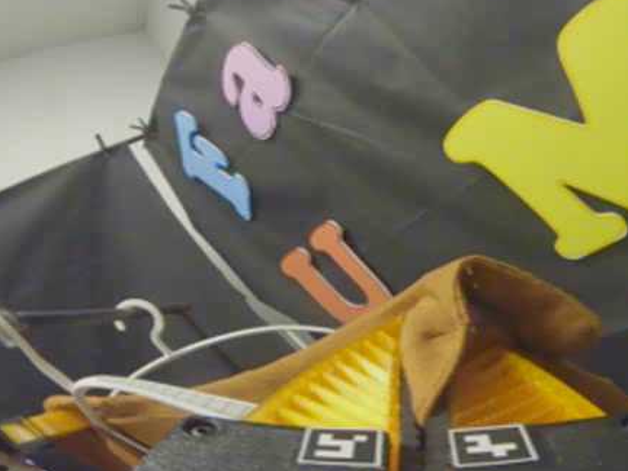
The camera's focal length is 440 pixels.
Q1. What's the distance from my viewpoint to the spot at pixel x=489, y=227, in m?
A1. 0.630 metres, roughly.

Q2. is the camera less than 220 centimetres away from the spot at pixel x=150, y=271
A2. yes

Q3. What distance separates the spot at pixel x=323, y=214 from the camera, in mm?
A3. The spot at pixel x=323, y=214 sits about 881 millimetres away.

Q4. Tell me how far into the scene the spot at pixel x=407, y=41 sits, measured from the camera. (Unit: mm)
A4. Around 538 millimetres.

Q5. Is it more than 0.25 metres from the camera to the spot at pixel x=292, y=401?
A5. no

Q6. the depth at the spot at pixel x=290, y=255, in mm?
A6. Roughly 1018 millimetres.

